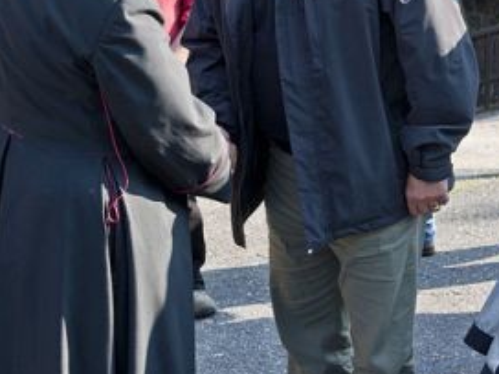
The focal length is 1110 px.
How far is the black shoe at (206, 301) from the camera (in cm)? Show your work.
Opposite edges: (198, 286), (203, 320)
Actual size across the line of sight ≈ 14.5 cm
Size in the image = √((203 - 198)² + (320 - 286)²) = 34 px
Distance = focal length · actual size / size in the image = 1110 · 14.5 / 34 = 473.4 cm
